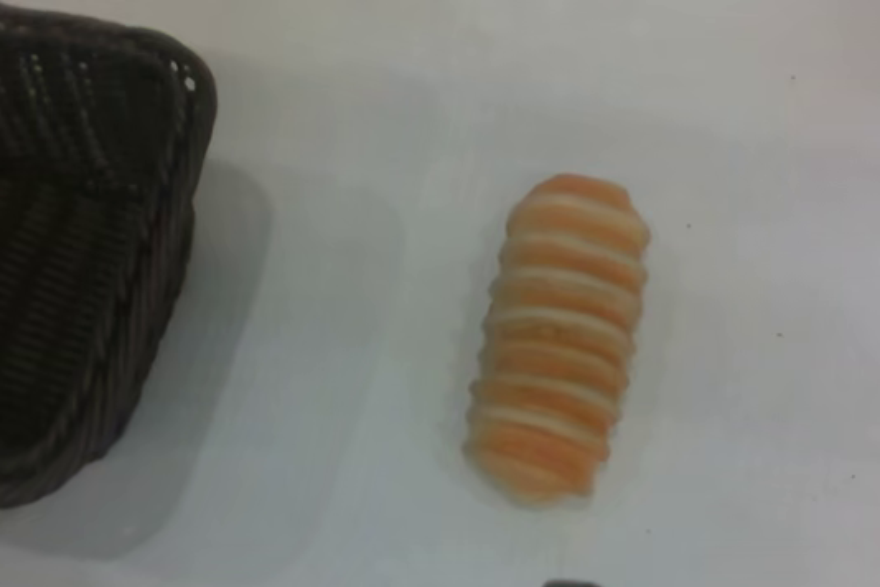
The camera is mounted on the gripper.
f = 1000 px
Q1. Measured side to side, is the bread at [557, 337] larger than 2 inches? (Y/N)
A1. Y

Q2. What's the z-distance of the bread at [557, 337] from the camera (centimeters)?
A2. About 41.0 centimeters.

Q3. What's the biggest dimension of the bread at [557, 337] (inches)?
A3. 5.8 inches or so.

